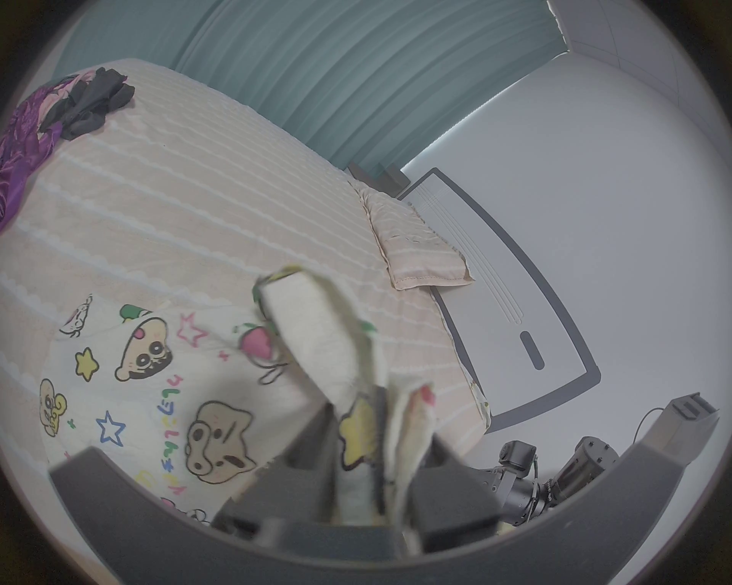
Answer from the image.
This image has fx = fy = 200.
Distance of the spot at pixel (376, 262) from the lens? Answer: 64.4 centimetres
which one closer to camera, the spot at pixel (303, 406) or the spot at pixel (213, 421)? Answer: the spot at pixel (213, 421)
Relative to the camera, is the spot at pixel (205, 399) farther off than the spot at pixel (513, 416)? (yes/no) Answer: no
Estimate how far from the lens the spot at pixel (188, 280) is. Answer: 19.7 centimetres
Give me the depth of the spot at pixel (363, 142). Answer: 126.4 centimetres
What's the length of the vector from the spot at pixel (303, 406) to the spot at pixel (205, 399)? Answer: 11.6 centimetres
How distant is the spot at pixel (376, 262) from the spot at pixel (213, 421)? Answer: 58.3 centimetres
